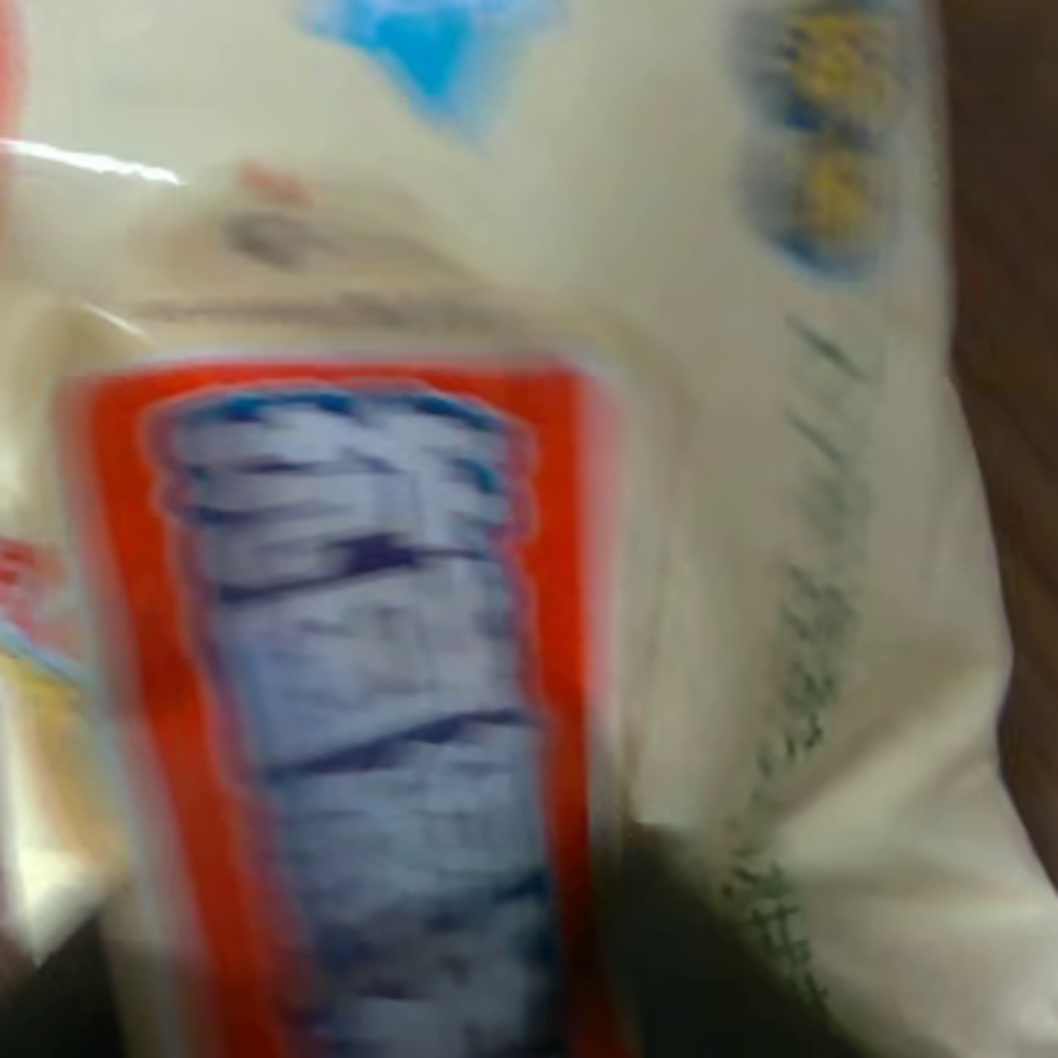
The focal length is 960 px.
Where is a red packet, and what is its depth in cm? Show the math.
Position in the image: (339, 533)
Edge pixels: (96, 709), (605, 701)
Span in the image = sqrt((605 - 96)^2 + (709 - 701)^2) = 509 px
Real span: about 4.1 cm
Distance from the camera = focal length * real span / span in the image = 960 * 4.1 / 509 = 7.7 cm
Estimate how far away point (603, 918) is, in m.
0.083
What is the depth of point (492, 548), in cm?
7.5
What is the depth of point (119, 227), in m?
0.086
